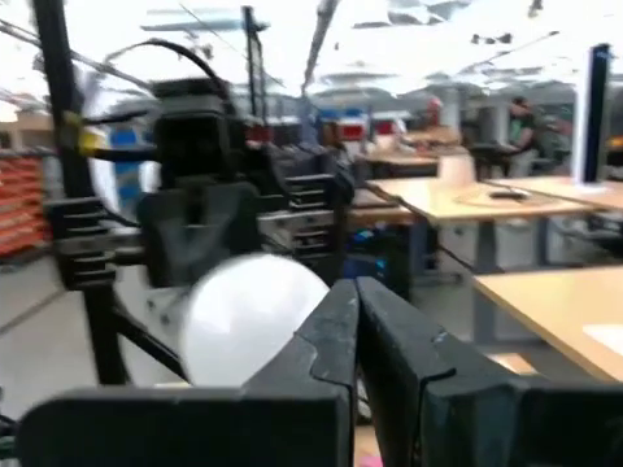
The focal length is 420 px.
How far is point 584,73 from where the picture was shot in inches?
95.32

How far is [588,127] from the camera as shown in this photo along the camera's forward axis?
2449mm

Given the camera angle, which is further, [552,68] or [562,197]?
[552,68]

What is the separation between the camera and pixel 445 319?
2508 mm

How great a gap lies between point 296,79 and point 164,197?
172.23 inches

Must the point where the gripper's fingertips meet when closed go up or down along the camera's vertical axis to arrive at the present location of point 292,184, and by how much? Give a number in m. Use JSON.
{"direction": "up", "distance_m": 0.050}

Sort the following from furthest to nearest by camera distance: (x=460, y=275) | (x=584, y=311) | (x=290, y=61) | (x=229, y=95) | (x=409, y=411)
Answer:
(x=290, y=61) → (x=460, y=275) → (x=584, y=311) → (x=229, y=95) → (x=409, y=411)

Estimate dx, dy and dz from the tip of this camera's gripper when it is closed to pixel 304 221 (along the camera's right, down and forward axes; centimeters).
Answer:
(-1.5, -2.6, 17.0)

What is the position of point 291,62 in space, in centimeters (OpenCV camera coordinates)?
(-20.6, -175.1, 428.3)

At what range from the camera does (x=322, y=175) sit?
0.288 m

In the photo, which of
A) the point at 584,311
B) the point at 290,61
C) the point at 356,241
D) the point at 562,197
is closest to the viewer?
the point at 584,311

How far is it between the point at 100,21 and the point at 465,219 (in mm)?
3807

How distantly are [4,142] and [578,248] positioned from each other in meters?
5.354

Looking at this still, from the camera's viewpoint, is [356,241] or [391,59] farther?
[391,59]

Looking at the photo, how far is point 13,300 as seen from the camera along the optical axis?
3.233 m

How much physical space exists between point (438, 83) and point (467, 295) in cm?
282.9

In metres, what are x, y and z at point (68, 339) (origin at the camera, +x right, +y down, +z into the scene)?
(-1.464, 0.636, 2.516)

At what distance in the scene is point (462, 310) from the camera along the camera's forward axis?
261.3 cm

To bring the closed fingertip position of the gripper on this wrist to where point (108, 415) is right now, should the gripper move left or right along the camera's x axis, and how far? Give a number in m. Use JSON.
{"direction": "left", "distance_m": 0.027}

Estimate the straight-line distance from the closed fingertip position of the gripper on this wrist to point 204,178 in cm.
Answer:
18.1

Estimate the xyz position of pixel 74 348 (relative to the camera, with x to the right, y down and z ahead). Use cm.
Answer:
(-136.0, 65.9, 240.2)

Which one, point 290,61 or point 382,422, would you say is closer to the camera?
point 382,422

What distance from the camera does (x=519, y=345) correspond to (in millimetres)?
2169

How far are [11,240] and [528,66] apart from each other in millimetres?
5597

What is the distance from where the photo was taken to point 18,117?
401.9cm

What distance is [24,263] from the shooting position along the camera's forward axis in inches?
161.51

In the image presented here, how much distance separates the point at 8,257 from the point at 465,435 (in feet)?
15.524
